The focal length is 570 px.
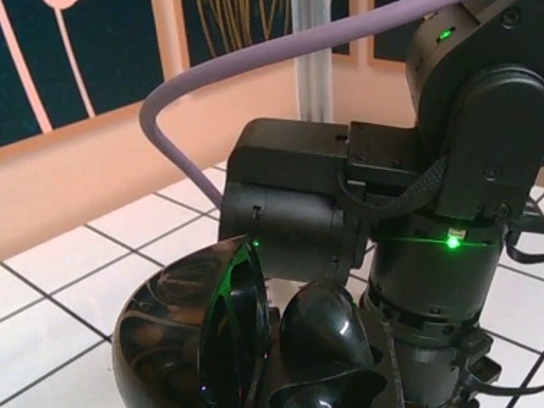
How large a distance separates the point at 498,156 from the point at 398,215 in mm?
54

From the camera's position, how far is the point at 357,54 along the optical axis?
87.5cm

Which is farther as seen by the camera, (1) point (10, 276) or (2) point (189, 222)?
(2) point (189, 222)

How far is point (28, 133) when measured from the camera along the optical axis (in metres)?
0.621

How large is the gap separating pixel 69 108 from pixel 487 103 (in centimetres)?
55.3

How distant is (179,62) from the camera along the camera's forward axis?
0.746 meters

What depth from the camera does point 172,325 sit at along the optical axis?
7.2cm

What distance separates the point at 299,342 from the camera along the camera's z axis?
0.086 meters

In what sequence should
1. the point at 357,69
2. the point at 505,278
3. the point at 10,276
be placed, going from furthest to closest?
the point at 357,69 > the point at 10,276 > the point at 505,278

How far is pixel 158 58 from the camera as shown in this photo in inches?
28.36

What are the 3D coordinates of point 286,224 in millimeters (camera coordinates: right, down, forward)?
(6, 9, 237)

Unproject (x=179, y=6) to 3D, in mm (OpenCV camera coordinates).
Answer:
(-112, -242, 724)

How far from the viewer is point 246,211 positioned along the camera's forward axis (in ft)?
0.784

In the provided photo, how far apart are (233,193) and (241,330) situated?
15.6 cm

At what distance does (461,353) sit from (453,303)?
32mm

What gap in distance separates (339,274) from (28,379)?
0.323m

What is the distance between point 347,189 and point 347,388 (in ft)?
0.511

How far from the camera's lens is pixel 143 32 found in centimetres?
69.6

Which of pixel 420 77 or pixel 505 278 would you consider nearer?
pixel 420 77

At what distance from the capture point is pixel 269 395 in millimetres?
76

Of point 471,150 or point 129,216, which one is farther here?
point 129,216

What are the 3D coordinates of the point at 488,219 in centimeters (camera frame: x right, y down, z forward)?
(8.8, 0.6, 22.5)

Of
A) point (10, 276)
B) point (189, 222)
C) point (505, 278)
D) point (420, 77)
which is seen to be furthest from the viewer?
point (189, 222)
